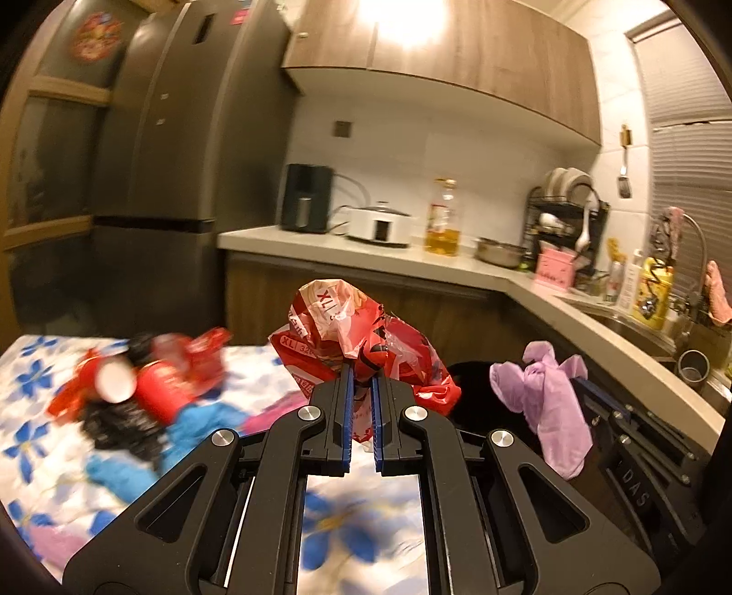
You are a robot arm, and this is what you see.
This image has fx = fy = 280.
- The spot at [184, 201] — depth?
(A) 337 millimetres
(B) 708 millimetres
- (B) 708 millimetres
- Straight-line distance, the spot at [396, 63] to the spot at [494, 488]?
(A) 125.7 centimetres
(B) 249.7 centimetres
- (A) 125.7 centimetres
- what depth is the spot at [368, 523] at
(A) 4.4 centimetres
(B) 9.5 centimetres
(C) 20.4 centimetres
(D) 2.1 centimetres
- (C) 20.4 centimetres
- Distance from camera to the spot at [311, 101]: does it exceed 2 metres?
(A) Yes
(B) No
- (B) No
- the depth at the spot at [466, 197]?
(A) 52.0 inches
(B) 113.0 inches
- (A) 52.0 inches
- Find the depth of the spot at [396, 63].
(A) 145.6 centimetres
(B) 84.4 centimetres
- (B) 84.4 centimetres
